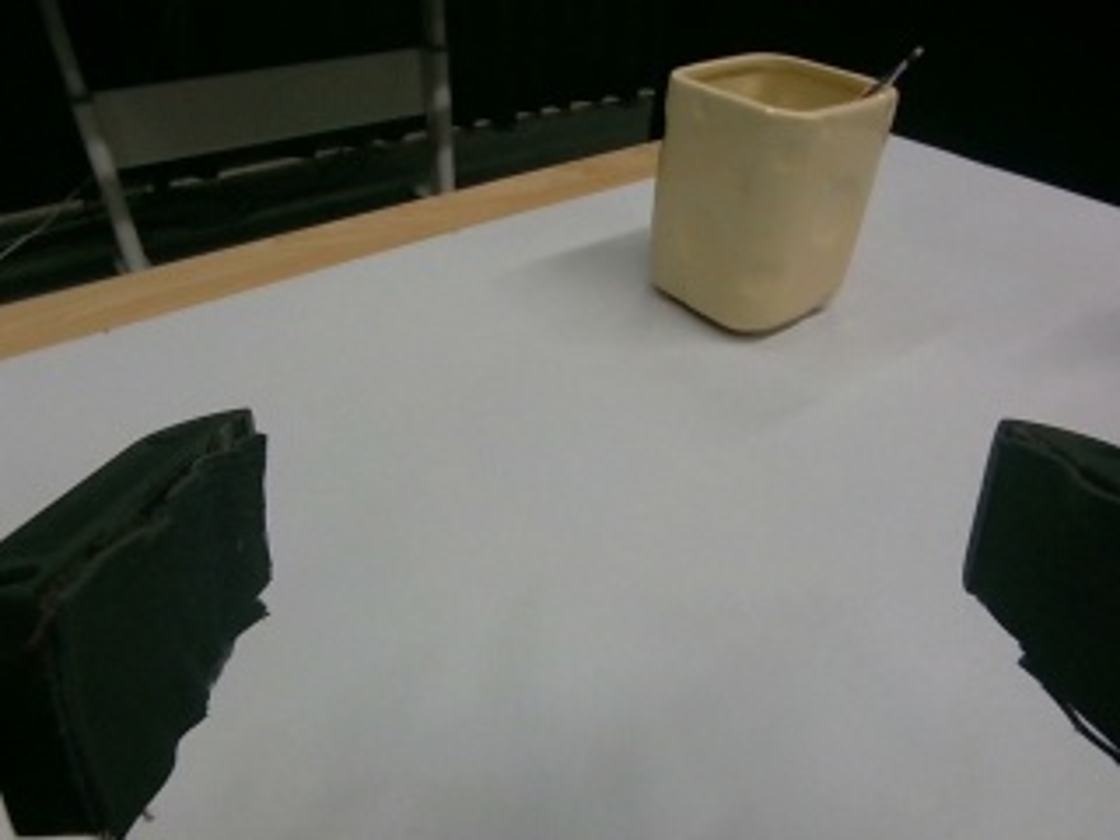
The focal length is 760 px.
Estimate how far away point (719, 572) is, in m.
0.26
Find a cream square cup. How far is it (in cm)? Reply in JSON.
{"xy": [775, 124], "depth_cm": 31.1}
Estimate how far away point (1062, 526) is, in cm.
7.8
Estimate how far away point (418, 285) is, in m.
0.41
